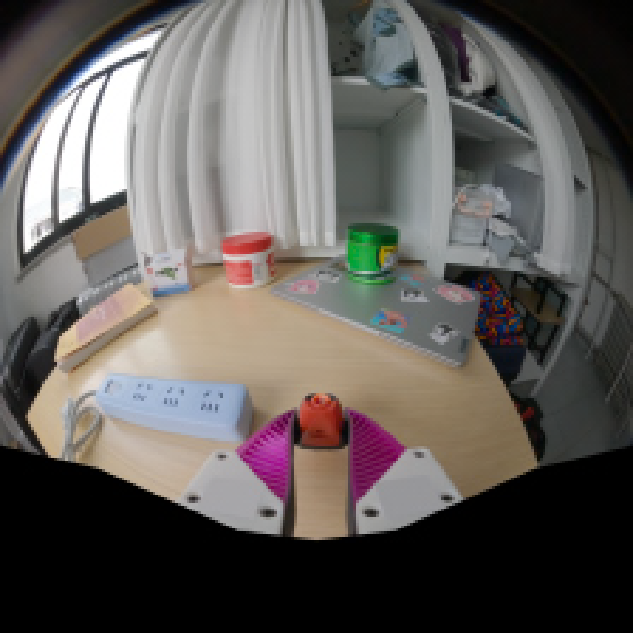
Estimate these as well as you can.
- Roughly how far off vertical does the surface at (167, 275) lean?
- approx. 8°
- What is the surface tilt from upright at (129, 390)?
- approx. 86°
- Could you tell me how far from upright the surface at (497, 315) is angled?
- approx. 62°
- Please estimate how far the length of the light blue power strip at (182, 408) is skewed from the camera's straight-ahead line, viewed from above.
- approx. 90°
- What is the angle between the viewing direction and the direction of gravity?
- approx. 58°
